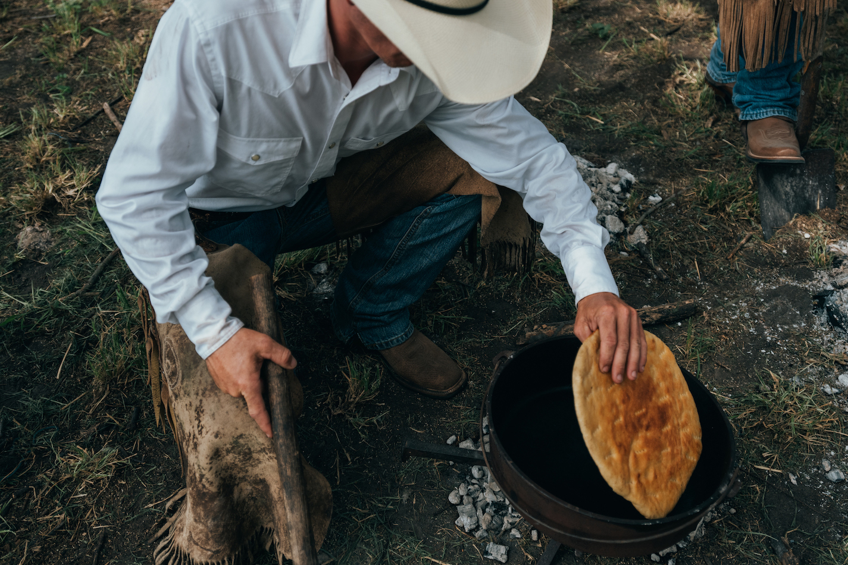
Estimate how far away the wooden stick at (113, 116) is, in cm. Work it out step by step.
Opposite edges: (103, 103), (121, 131)
Physical span ≈ 20.0 cm
Apparent span = √((121 − 103)² + (131 − 103)²) = 33 px
Focal length ≈ 630 px
Distance = focal length × physical span / apparent span = 630 × 20.0 / 33 = 381.8 cm
